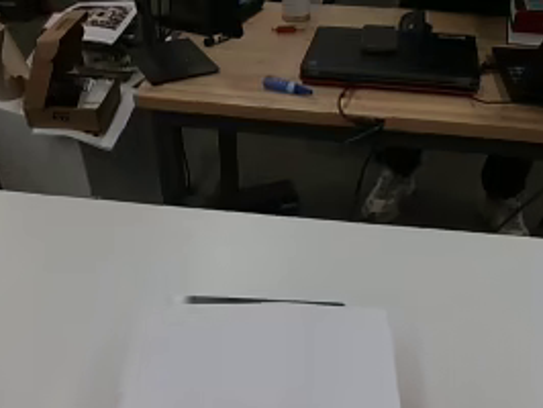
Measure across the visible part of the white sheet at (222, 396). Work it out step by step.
Physical span ≈ 21.4 cm
Opposite edges: (123, 396), (399, 396)
Span in the image = 399 − 123 = 276 px
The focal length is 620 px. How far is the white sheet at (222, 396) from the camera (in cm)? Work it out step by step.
Depth = focal length × physical span / span in the image = 620 × 21.4 / 276 = 48.1 cm
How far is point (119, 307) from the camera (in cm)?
70.8
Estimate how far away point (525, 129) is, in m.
1.19
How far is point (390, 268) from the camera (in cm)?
73.1
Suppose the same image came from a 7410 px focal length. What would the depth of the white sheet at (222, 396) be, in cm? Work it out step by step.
Depth = focal length × physical span / span in the image = 7410 × 21.4 / 276 = 574.5 cm
